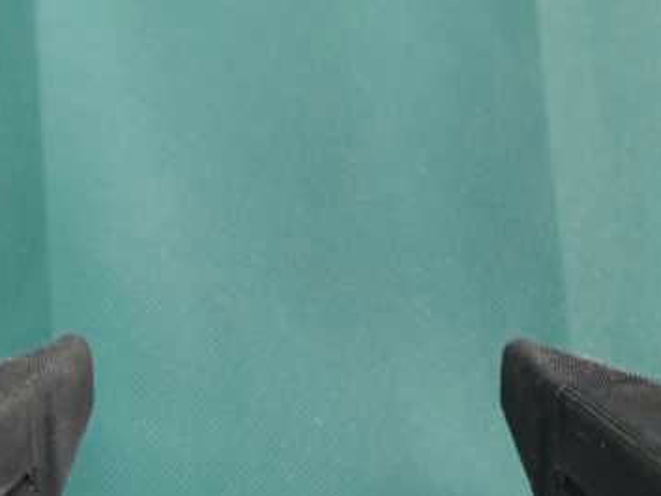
In the comparison between the point at (x=160, y=401) and the point at (x=519, y=388), the closer to the camera is the point at (x=519, y=388).
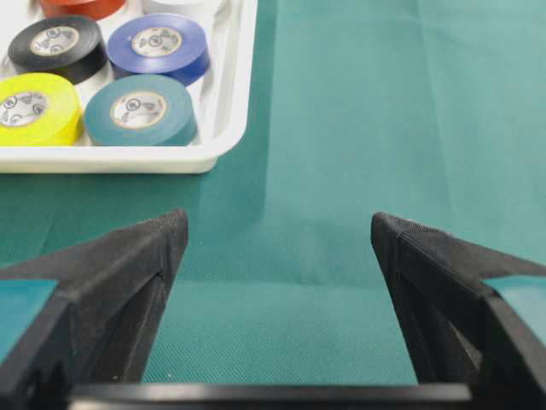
In the comparison between the point at (x=49, y=41) and the point at (x=55, y=260), the closer to the camera is the point at (x=55, y=260).
